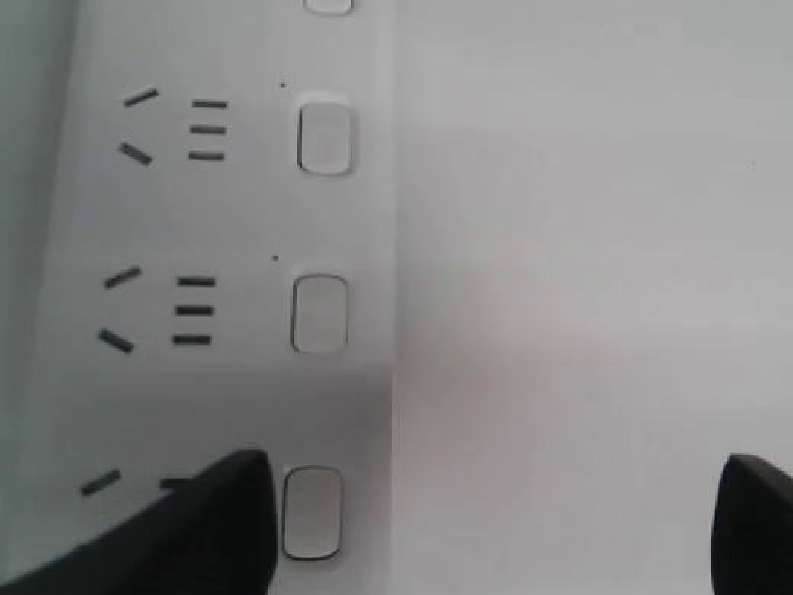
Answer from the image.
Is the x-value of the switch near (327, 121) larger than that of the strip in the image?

yes

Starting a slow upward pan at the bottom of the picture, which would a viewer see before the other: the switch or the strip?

the strip

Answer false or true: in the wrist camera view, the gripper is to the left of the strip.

false

